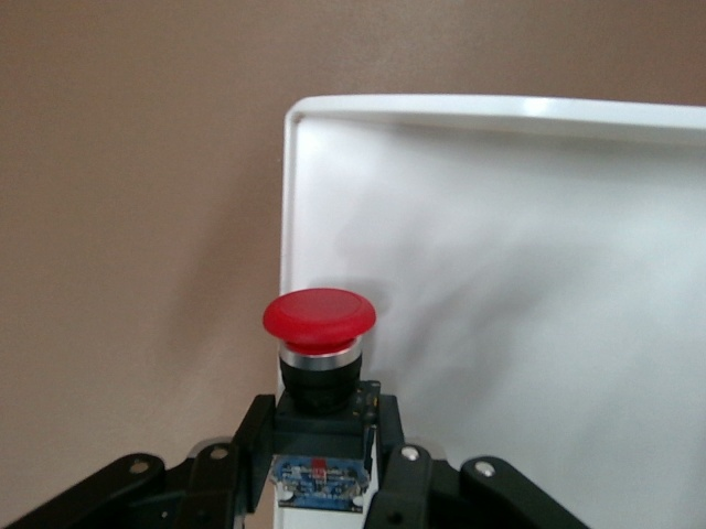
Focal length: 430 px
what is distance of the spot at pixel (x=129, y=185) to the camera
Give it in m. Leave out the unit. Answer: 0.330
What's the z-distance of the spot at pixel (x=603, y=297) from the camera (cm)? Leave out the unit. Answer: 16.7
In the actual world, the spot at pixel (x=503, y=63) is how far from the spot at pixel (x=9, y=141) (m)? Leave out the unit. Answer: 0.374
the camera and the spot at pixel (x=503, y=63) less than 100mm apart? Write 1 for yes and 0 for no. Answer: 0
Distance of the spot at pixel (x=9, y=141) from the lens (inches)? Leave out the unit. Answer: 13.0
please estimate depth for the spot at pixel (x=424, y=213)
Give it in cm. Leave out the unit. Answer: 16.9
